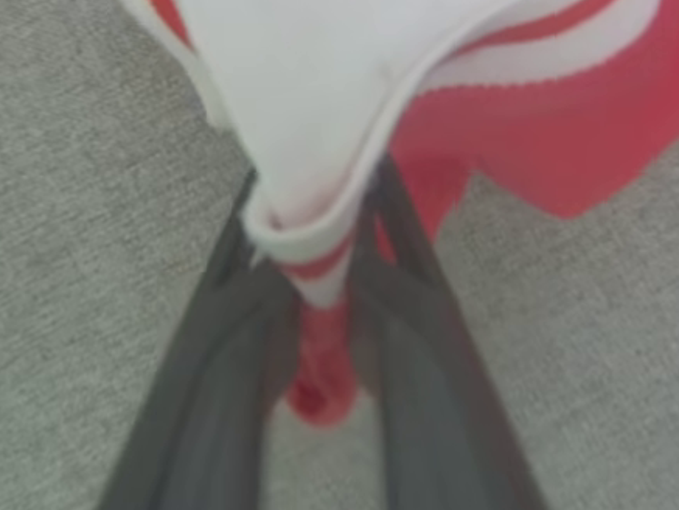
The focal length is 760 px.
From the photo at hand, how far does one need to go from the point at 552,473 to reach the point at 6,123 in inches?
5.24

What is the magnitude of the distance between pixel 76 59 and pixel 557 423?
0.405 ft

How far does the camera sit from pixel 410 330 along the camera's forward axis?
0.076 m

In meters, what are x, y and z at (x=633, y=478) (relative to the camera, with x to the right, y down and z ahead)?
(0.064, 0.048, 0.175)

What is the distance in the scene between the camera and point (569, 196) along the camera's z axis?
0.509 ft

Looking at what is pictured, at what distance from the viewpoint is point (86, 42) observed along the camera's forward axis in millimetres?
144

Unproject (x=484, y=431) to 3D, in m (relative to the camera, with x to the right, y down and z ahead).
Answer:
(0.012, 0.014, 0.067)

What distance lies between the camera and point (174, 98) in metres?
0.147

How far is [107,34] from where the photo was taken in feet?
0.472

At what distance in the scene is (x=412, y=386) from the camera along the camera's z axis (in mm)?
72

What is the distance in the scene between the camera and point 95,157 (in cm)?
14.8

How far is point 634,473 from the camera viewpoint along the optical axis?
0.572 feet

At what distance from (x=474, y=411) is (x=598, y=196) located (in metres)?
0.100

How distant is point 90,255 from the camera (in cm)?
15.2

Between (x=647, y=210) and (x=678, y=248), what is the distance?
0.011 metres

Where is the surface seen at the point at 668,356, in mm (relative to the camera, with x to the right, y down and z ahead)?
(70, 21, 168)
